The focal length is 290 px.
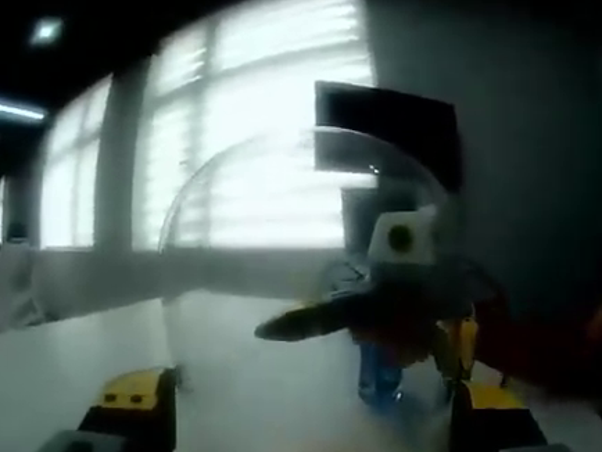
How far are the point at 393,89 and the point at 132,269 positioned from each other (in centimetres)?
212.0

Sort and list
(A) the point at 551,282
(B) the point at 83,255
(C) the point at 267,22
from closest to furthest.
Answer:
(A) the point at 551,282, (C) the point at 267,22, (B) the point at 83,255

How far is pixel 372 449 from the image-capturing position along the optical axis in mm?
240

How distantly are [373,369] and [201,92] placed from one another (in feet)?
6.722

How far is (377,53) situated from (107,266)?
2.507 meters

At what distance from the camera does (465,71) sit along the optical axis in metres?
1.217

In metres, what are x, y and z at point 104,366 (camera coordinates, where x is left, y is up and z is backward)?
(0.383, -0.258, -0.421)

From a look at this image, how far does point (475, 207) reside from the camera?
1182mm

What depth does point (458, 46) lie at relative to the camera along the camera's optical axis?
123.0 centimetres

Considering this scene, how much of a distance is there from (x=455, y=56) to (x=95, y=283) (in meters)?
3.135

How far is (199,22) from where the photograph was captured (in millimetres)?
1938

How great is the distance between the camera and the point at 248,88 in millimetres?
1713

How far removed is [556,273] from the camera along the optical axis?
98.3cm

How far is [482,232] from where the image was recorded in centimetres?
116.5

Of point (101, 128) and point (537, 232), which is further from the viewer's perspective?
point (101, 128)

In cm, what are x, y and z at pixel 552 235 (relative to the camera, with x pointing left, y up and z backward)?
(-119.0, -1.1, -100.9)

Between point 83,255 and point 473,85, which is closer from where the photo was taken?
point 473,85

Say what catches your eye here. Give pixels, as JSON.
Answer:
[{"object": "clear glass dome cover", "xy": [308, 250]}, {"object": "white table", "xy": [17, 388]}]
